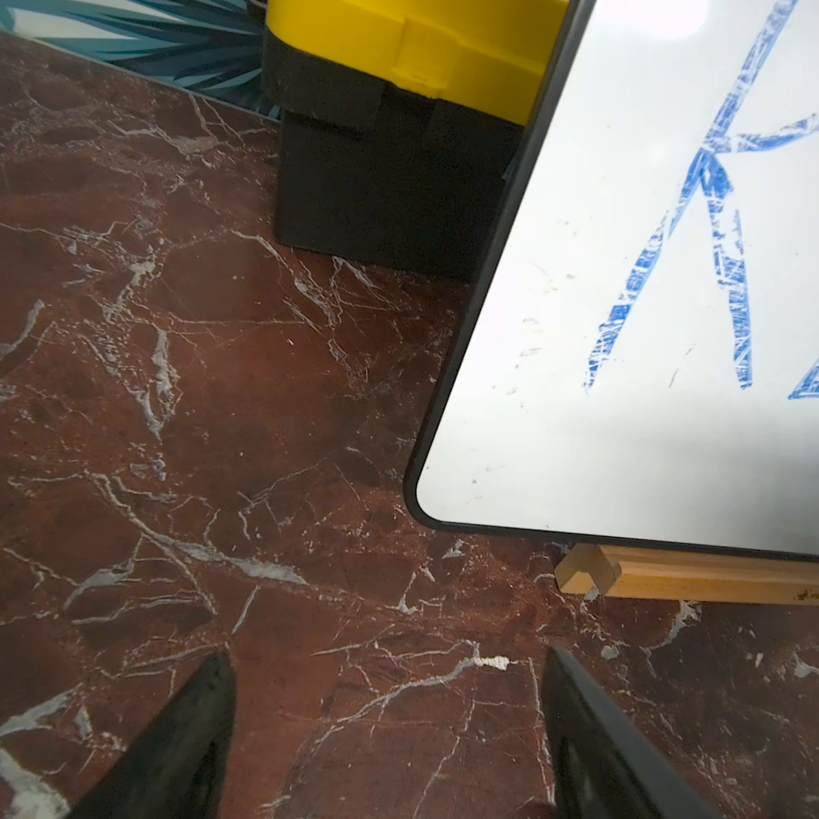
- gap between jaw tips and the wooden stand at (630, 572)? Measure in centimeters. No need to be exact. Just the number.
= 18
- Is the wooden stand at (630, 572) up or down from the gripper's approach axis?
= down
